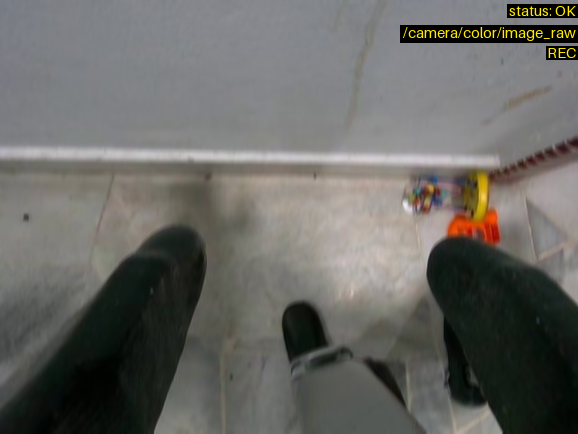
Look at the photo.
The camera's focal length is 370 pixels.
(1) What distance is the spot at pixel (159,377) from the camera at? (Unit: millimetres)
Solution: 73
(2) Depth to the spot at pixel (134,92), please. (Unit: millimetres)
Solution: 391
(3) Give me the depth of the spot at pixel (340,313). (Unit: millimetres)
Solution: 673
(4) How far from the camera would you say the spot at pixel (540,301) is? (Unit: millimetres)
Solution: 67
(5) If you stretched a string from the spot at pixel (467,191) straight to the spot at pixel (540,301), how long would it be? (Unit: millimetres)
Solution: 644
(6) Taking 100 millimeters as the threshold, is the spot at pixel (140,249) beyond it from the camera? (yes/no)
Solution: no
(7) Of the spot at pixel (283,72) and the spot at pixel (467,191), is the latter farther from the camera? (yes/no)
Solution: yes
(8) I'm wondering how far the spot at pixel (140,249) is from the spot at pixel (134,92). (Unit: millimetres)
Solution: 362
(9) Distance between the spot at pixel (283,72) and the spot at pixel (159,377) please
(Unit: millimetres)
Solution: 320
